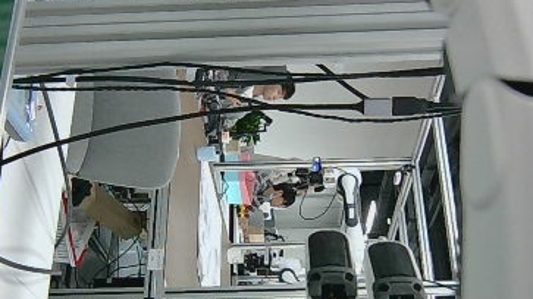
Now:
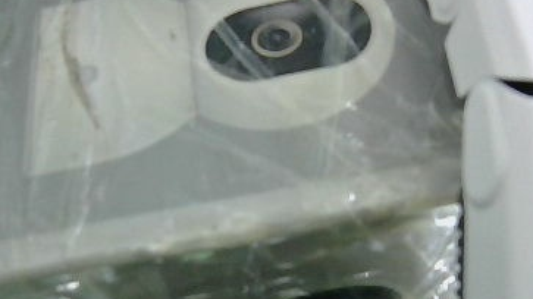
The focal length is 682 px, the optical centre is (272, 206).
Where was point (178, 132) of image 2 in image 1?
out of view
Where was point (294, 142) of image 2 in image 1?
out of view
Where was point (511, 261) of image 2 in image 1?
moved
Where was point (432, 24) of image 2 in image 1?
out of view
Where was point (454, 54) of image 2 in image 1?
moved
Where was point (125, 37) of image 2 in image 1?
out of view
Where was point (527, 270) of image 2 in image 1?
moved
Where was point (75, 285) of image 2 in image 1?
out of view
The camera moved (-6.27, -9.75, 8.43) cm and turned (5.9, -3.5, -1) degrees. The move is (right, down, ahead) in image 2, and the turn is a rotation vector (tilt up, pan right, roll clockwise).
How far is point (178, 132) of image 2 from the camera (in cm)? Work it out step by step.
Match in image 1: out of view, so can't triangulate
Depth by eye ≈ 12.1 cm
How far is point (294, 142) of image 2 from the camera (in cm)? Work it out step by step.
Match in image 1: out of view, so can't triangulate
Depth by eye ≈ 11.9 cm
